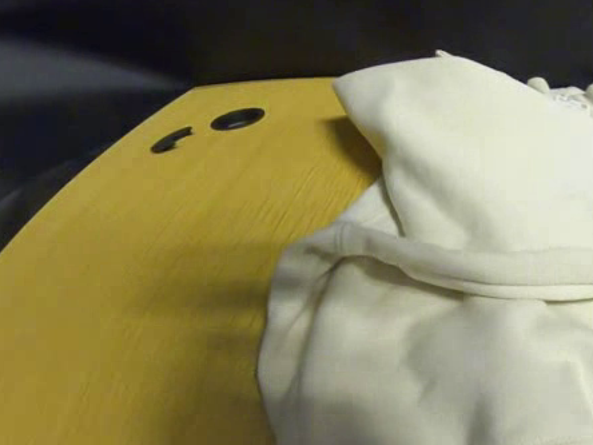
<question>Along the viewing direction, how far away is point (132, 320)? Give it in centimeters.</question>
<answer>Around 21.8 cm.</answer>
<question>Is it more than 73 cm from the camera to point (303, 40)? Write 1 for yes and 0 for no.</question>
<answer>0</answer>
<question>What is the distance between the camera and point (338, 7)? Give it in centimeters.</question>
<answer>It's 39.5 cm away.</answer>
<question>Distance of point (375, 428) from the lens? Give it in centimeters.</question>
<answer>Close to 12.9 cm.</answer>
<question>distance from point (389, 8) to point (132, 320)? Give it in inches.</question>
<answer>15.2 in</answer>
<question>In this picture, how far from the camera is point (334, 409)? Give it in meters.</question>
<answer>Roughly 0.140 m.</answer>
